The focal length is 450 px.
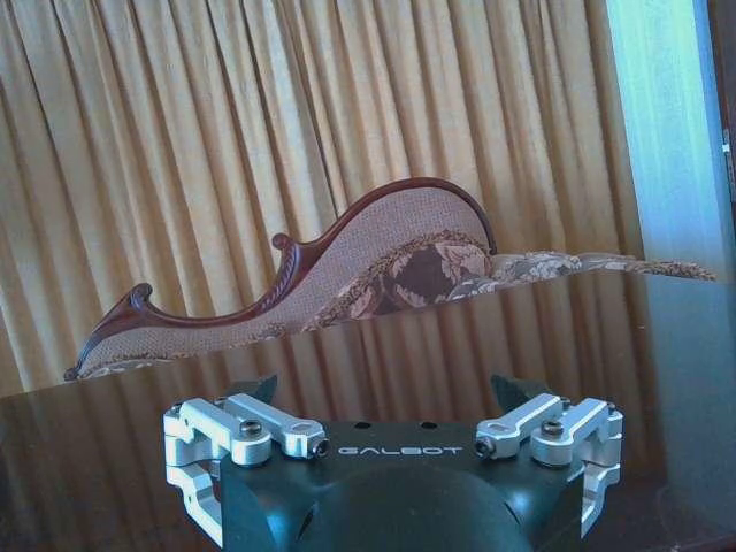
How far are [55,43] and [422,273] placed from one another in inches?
80.41

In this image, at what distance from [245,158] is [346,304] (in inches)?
43.11

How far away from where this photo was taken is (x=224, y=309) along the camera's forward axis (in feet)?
7.33

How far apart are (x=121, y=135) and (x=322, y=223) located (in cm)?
104.5

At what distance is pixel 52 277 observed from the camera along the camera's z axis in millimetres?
2179

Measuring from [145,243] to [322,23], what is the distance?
1372 mm

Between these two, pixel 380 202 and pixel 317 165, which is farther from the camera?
pixel 317 165

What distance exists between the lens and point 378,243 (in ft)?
5.50

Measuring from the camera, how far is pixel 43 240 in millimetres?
2152

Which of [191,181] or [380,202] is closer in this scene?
[380,202]

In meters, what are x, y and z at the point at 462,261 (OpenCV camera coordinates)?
(0.325, -0.059, 1.469)

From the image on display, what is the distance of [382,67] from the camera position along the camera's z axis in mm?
2218

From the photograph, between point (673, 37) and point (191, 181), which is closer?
point (673, 37)

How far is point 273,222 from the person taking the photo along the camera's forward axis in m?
2.20

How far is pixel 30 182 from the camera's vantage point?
2118 mm

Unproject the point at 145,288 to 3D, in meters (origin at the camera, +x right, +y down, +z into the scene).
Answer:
(-0.828, 0.032, 1.710)

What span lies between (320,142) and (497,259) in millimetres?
1113

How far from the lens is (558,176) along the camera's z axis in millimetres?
2316

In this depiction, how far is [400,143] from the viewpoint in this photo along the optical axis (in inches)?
88.48

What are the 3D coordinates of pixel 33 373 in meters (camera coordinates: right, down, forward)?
(-1.604, 0.456, 2.179)

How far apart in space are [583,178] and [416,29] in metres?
1.15
